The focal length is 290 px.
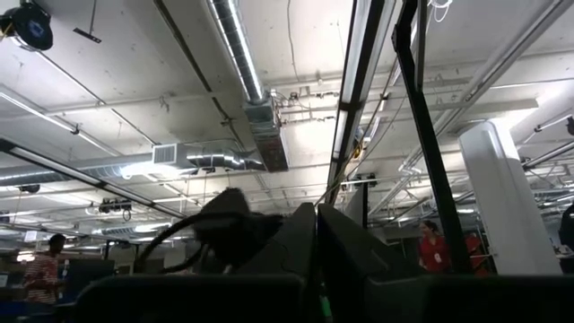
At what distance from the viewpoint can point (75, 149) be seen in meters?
3.824

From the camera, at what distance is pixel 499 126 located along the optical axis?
405.0cm

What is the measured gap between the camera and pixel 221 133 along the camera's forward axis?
3.803m

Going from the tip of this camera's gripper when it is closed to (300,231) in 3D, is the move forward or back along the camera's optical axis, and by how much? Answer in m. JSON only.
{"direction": "back", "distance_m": 0.029}

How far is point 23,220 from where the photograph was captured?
17.666 feet

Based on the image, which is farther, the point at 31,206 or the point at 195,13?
the point at 31,206

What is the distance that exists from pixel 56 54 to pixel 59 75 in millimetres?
286

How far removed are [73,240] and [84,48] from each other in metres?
4.442

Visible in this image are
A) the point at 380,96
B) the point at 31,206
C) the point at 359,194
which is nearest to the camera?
the point at 359,194

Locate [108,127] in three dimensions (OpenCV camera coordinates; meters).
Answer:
(-2.215, -0.446, 3.518)

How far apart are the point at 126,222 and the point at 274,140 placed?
3823mm

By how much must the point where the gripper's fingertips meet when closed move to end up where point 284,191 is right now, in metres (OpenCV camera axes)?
(-0.099, 0.485, 5.306)

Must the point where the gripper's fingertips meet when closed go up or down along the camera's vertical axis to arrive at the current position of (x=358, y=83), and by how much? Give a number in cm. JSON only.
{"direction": "up", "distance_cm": 59.4}

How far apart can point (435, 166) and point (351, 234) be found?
33.48 inches

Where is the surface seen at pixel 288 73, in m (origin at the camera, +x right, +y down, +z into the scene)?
(-0.012, -0.891, 2.833)

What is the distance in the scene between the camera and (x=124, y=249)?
535.0 centimetres

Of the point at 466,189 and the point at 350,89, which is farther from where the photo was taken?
the point at 466,189

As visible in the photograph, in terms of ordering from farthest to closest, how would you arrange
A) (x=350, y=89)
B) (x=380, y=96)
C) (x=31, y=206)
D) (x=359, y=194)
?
(x=31, y=206)
(x=380, y=96)
(x=350, y=89)
(x=359, y=194)

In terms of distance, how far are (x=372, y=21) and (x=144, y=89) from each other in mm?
2389

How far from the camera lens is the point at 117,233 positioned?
18.121ft

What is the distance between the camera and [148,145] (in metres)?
3.929

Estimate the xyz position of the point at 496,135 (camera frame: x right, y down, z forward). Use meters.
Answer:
(2.862, -0.407, 3.979)

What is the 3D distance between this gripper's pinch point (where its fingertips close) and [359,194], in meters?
1.097

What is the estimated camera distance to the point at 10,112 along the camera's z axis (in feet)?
10.180

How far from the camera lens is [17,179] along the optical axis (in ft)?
12.012

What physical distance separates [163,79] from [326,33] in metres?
1.641

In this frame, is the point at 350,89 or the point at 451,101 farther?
the point at 451,101
